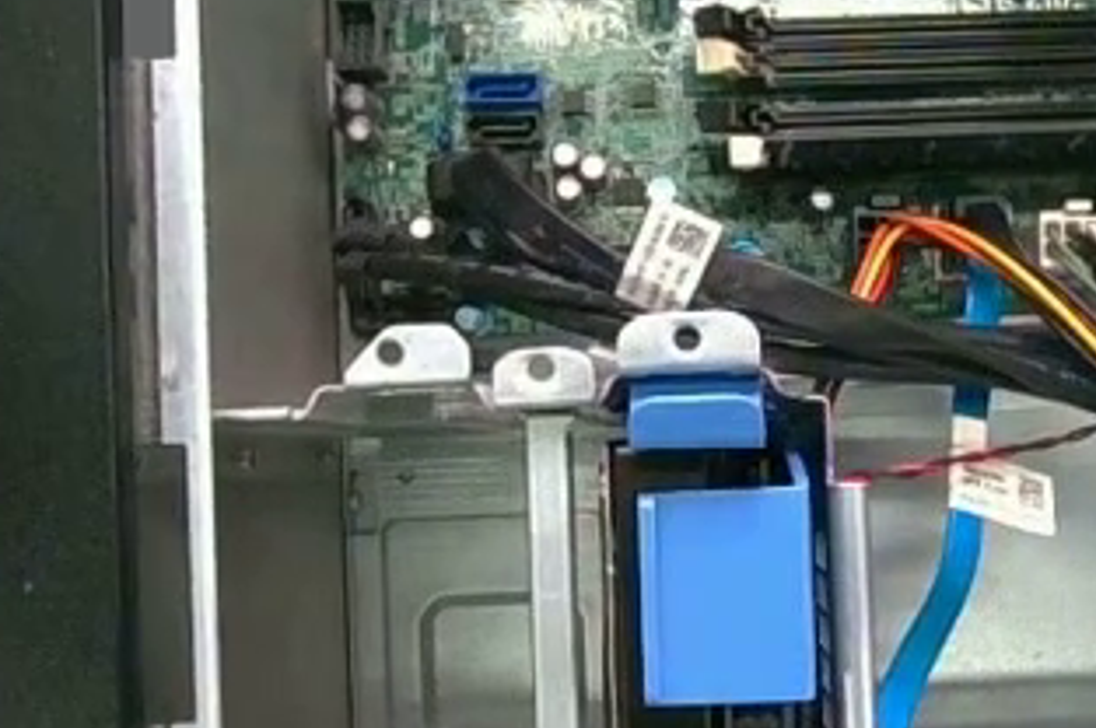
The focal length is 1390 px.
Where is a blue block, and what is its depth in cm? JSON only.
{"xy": [726, 568], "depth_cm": 17.1}
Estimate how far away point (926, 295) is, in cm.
31.2
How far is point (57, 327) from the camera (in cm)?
15.3
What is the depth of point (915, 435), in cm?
28.0
